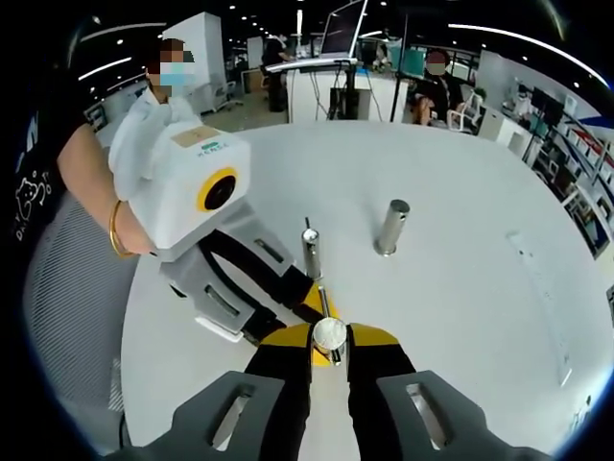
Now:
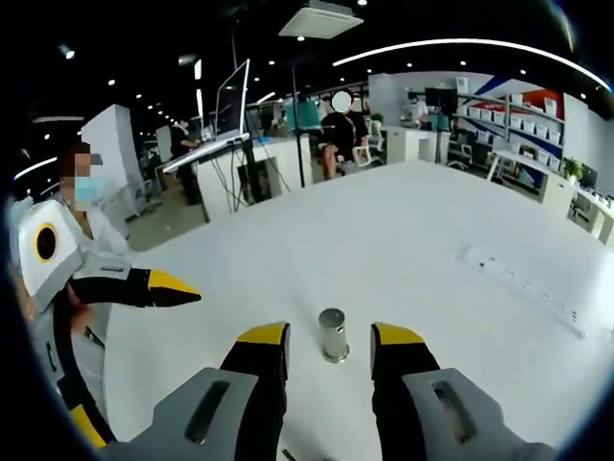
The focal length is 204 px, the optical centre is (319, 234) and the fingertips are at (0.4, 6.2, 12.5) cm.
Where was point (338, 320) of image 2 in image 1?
[403, 208]
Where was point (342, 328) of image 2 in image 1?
[404, 217]
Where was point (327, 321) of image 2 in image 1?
[396, 205]
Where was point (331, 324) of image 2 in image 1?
[398, 208]
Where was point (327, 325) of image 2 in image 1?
[395, 209]
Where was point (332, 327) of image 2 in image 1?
[397, 212]
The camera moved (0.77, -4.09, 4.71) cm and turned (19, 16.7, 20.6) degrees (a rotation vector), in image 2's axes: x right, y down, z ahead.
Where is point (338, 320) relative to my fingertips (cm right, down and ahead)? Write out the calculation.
Same point in image 1: (403, 208)
Lens distortion: too large to triangulate
Depth by eye ≈ 13.7 cm
Right of the camera ≈ 1.4 cm
Down from the camera ≈ 6.2 cm
From the fingertips = (right, down, depth) - fingertips = (1.4, 6.2, 13.7) - (0.4, 6.2, 12.5) = (1.0, 0.0, 1.2) cm
If I closed now, would that point be between the fingertips? maybe
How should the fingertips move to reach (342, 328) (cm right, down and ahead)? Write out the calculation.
Same point in image 1: (404, 217)
Lens distortion: too large to triangulate
Depth by eye ≈ 13.8 cm
Right of the camera ≈ 1.7 cm
Down from the camera ≈ 6.9 cm
From the fingertips = (right, down, depth) - fingertips = (1.7, 6.9, 13.8) - (0.4, 6.2, 12.5) = (1.3, 0.7, 1.3) cm
If I closed now, would that point be between the fingertips? maybe
